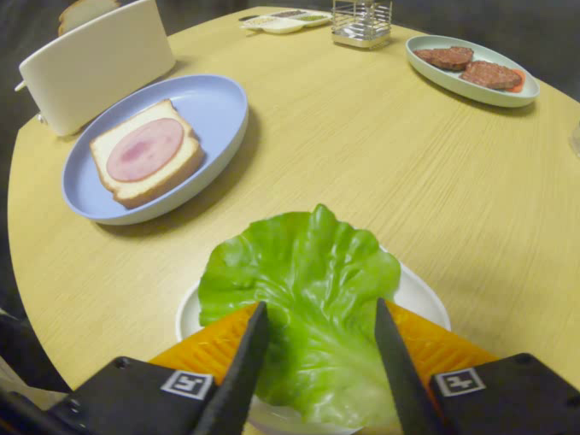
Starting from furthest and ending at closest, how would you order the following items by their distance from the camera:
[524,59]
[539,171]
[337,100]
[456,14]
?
[456,14] > [524,59] > [337,100] > [539,171]

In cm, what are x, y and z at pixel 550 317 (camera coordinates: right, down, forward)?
(19.3, 9.5, 12.9)

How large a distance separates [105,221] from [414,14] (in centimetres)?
75.7

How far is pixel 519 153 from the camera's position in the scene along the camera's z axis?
0.696 ft

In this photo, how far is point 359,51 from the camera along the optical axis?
349 mm

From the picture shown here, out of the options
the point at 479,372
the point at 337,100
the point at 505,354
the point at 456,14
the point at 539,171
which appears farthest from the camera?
the point at 456,14

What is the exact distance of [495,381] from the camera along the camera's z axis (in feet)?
0.180

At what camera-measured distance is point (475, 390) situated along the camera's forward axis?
0.177 feet

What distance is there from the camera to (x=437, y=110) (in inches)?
10.20

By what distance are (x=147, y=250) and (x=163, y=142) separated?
0.110m

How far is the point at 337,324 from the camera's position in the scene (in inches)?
5.41

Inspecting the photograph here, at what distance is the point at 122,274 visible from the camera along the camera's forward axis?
0.638ft

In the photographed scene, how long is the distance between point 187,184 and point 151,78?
11.36 inches

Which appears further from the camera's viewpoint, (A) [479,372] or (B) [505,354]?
(B) [505,354]

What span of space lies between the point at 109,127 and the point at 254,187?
21.4 cm

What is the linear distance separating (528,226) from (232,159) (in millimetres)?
272

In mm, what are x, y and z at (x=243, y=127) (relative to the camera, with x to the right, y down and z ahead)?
(-42, -87, 227)

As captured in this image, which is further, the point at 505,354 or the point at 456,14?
the point at 456,14

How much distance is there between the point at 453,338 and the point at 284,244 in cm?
10.9

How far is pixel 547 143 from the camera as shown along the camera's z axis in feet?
0.695

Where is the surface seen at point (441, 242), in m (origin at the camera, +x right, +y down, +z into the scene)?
(0.109, 0.022, 0.183)

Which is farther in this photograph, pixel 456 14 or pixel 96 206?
pixel 456 14

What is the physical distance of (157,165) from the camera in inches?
8.49
